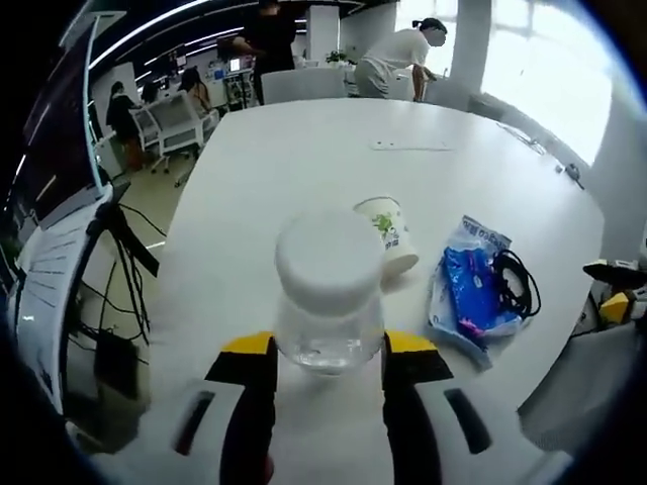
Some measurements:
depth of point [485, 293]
0.208 metres from the camera.

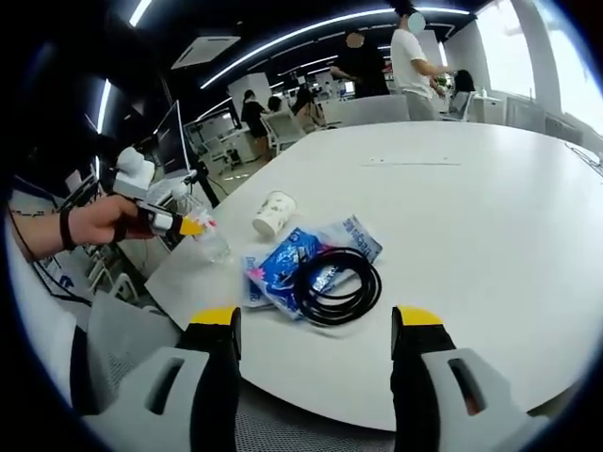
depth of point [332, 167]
0.614 metres from the camera.

